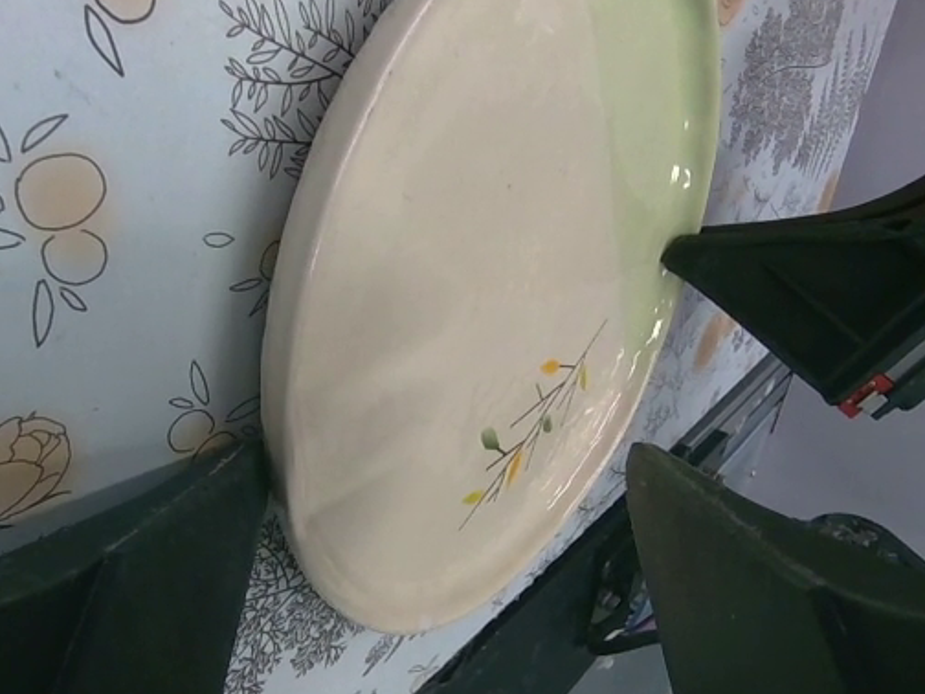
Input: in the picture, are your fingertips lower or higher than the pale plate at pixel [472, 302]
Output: In the picture, the fingertips appear lower than the pale plate at pixel [472, 302].
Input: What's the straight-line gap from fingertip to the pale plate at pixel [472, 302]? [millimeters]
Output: The pale plate at pixel [472, 302] is 53 mm away.
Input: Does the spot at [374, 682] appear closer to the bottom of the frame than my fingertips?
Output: Yes.
